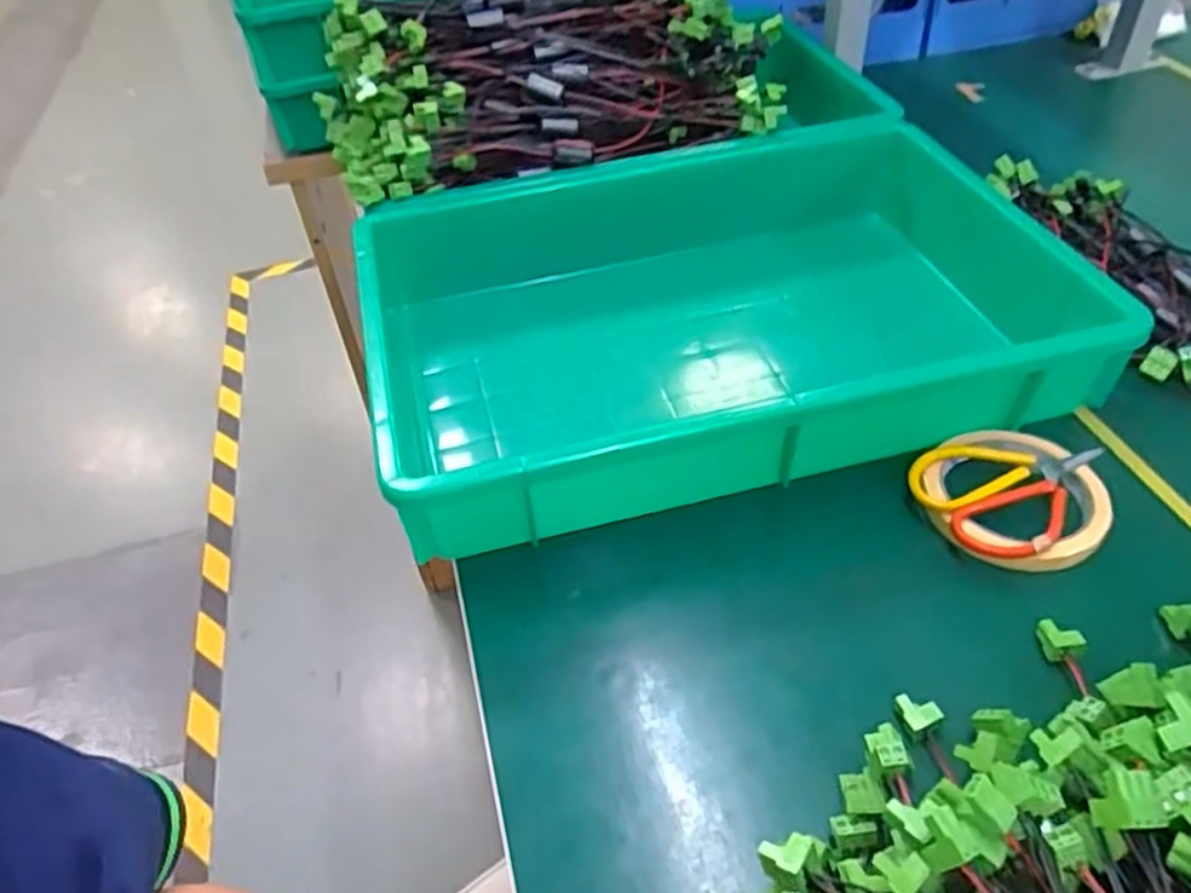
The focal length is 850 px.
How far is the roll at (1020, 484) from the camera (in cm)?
47.6
